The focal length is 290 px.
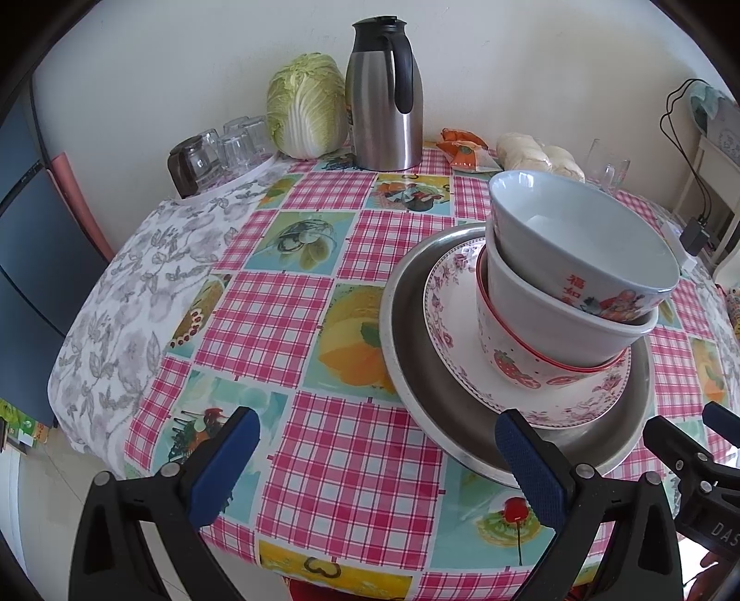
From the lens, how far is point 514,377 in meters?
0.159

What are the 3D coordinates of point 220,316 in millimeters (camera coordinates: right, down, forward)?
(-165, -10, 274)

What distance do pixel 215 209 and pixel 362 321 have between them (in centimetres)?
36.2

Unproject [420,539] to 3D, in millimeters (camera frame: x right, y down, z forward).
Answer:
(31, 146, 152)

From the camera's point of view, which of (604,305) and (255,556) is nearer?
(604,305)

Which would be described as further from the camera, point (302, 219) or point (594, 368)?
point (302, 219)

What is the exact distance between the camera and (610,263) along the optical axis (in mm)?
130

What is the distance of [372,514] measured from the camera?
0.542ft

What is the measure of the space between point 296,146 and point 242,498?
517mm

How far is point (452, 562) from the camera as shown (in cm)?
14.0

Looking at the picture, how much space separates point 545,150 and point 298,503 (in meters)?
0.588

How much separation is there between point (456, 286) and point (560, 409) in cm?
12.9

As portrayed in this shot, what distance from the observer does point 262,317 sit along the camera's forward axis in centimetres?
27.0

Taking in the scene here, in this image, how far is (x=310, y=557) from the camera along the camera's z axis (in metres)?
0.148

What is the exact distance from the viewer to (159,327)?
0.898 feet

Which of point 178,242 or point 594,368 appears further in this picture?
point 178,242

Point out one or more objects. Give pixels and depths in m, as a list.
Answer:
- plain white bowl [546,319]: 0.108 m
- floral plate [444,315]: 0.212 m
- cabbage [305,111]: 0.360 m
- strawberry bowl [514,365]: 0.148 m
- wide metal plate [407,370]: 0.169 m
- steel thermos [384,97]: 0.318 m

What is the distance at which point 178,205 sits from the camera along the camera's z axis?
44.5 centimetres
